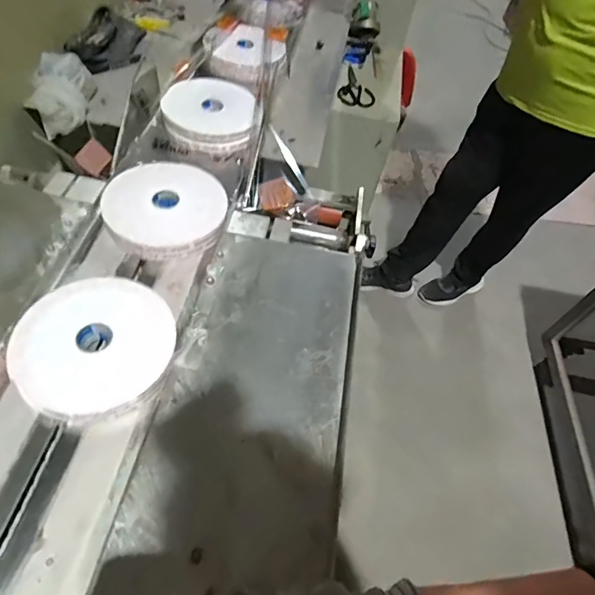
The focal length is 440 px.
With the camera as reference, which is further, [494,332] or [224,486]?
[494,332]

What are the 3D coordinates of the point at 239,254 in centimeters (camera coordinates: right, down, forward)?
(-8.4, -6.2, 63.8)

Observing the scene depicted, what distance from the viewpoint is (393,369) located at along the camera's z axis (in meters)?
1.563

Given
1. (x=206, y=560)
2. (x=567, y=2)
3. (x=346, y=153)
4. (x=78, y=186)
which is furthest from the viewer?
(x=346, y=153)

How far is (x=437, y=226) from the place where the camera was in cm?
146.8

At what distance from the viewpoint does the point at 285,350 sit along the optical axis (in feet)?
1.829

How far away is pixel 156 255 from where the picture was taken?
0.633m

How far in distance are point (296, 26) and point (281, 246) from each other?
29.18 inches

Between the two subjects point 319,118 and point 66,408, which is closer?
point 66,408

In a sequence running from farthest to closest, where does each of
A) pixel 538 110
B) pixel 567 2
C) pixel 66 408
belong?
pixel 538 110 → pixel 567 2 → pixel 66 408

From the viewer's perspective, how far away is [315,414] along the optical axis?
51.6 cm

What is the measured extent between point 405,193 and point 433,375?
2.775 feet

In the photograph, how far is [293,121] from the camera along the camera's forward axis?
0.880m

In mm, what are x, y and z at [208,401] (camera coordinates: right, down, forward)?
(-102, 119, 504)

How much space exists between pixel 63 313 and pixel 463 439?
131.6 cm

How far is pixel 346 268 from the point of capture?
0.643 meters

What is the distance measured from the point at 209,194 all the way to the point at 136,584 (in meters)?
0.513

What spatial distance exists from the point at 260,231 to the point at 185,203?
0.124 m

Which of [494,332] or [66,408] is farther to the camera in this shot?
[494,332]

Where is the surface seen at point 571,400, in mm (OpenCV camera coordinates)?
(849, 318, 1368)

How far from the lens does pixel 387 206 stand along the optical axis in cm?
184.8

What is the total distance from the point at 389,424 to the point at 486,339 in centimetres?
47.4

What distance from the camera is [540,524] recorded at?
130.0cm
